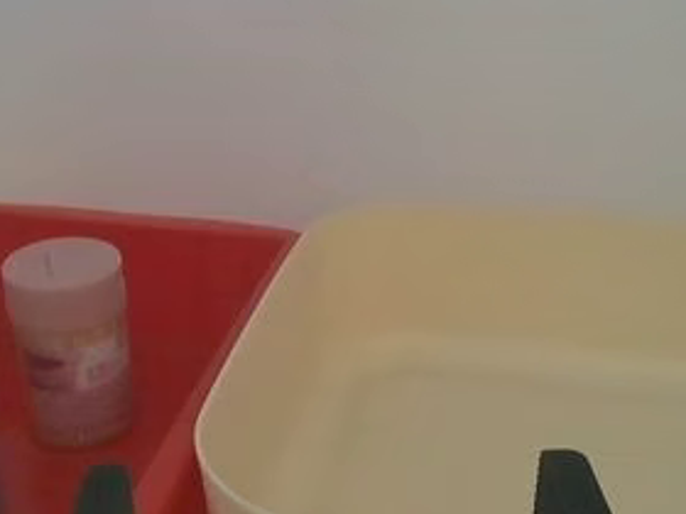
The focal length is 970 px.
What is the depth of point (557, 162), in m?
0.49
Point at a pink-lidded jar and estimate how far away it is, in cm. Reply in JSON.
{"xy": [62, 282], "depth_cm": 38.5}
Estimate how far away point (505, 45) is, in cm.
47.7
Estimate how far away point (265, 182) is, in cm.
53.7
